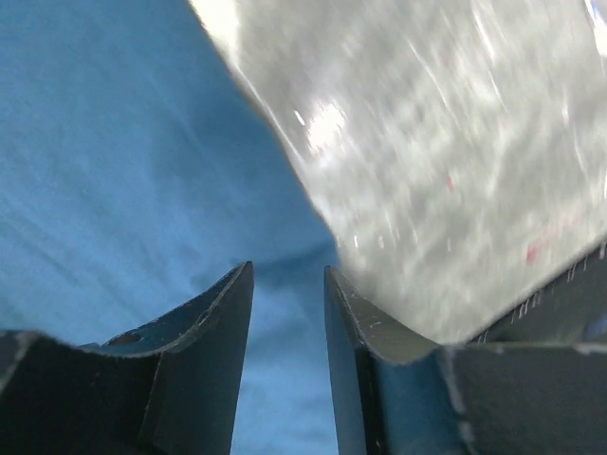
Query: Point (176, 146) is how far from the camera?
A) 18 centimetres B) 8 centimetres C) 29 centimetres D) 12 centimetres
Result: A
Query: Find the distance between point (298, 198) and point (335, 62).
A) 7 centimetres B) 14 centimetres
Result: A
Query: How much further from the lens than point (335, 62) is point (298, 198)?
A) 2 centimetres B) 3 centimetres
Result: B
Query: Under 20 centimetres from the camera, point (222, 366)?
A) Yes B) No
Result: A
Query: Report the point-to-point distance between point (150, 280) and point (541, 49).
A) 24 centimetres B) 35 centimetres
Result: A
